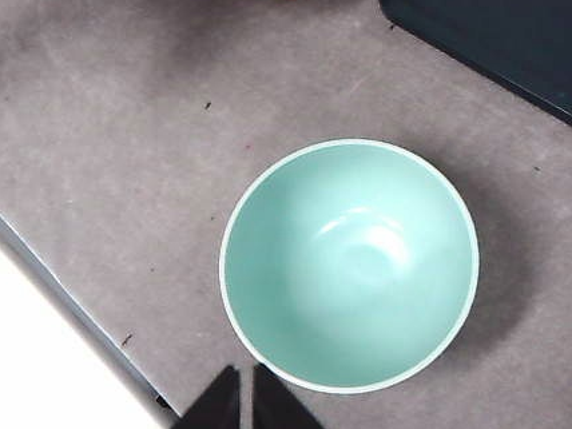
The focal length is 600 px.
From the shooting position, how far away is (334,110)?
1.196ft

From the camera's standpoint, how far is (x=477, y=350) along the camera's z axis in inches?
12.03

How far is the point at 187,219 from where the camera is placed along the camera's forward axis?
37.3 centimetres

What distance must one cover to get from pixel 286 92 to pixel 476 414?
211 mm

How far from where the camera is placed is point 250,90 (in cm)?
38.5

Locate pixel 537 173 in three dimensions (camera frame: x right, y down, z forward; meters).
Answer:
(0.128, -0.021, 0.320)

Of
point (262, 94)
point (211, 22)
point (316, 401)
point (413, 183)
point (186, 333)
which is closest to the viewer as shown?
point (413, 183)

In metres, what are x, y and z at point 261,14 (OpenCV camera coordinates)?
(-0.016, -0.130, 0.398)

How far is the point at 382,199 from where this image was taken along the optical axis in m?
0.32

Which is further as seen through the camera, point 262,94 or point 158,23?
point 158,23

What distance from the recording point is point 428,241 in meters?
0.31

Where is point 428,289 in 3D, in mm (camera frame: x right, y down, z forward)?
(71, 37, 304)

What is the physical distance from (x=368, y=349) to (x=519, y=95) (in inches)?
6.18

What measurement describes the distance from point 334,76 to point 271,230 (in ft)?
0.36

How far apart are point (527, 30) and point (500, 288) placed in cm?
14.1

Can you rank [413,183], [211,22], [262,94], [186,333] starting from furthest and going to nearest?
1. [211,22]
2. [262,94]
3. [186,333]
4. [413,183]

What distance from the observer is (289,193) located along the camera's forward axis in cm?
31.4

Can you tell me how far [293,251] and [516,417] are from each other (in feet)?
0.45

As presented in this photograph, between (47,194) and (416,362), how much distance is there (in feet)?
0.92

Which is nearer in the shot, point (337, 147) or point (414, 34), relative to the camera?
point (337, 147)

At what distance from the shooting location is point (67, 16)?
1.478 ft

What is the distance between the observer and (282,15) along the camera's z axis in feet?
1.29

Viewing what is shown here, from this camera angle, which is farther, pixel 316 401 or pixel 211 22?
pixel 211 22
